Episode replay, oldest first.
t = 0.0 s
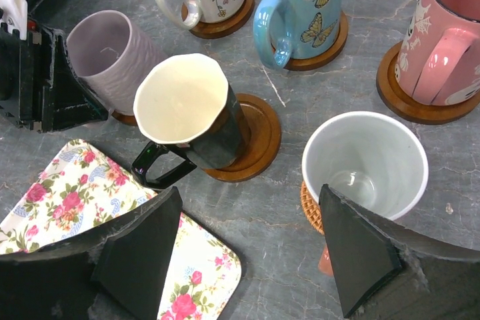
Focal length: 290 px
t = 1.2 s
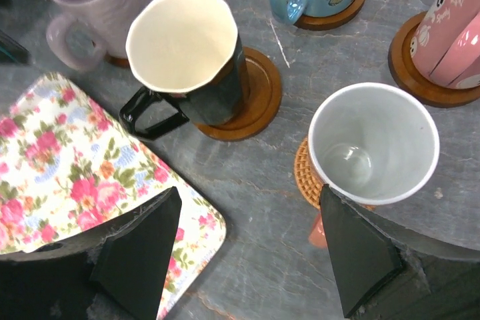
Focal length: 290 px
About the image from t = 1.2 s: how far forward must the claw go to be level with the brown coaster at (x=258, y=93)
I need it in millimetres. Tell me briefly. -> Looks like 170 millimetres.
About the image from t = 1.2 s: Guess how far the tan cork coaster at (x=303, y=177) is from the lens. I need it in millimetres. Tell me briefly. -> 290 millimetres from the camera.
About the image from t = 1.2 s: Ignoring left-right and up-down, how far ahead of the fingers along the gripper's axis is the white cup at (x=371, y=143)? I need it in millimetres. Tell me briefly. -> 96 millimetres along the approach axis.
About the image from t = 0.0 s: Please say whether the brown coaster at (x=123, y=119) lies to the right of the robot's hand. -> No.
